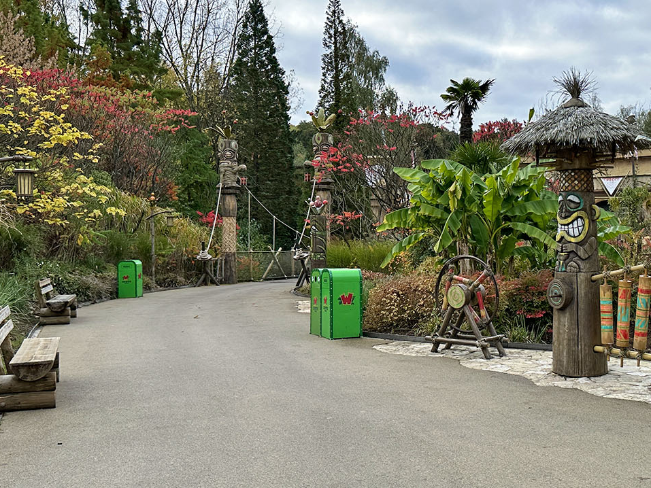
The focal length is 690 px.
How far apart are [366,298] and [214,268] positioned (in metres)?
15.7

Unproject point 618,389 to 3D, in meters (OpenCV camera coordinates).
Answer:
(3.12, 1.56, 7.14)

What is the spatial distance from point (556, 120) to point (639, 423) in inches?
144

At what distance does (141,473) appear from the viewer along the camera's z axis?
498 centimetres

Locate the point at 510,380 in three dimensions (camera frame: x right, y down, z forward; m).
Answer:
(2.13, 1.58, 7.77)

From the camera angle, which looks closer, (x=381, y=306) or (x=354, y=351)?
(x=354, y=351)

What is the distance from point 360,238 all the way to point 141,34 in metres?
21.1

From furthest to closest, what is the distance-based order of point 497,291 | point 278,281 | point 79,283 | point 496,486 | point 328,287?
1. point 278,281
2. point 79,283
3. point 328,287
4. point 497,291
5. point 496,486

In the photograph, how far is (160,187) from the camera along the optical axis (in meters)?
29.3

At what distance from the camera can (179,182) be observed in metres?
34.7

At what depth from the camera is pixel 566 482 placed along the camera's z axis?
14.8 ft

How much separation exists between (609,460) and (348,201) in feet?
76.3

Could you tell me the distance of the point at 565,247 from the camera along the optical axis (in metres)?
7.90

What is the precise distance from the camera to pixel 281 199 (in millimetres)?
37893

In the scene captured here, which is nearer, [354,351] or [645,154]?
[354,351]

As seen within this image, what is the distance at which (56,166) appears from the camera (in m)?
19.7

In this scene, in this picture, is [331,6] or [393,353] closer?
[393,353]

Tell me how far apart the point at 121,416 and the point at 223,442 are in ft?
4.76

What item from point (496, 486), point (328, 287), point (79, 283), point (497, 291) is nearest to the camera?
point (496, 486)

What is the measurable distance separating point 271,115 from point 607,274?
3234 centimetres

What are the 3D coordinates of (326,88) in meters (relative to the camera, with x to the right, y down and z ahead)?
(0.06, -9.01, 39.76)

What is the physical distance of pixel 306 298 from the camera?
19.7 meters

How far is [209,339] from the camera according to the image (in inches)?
460
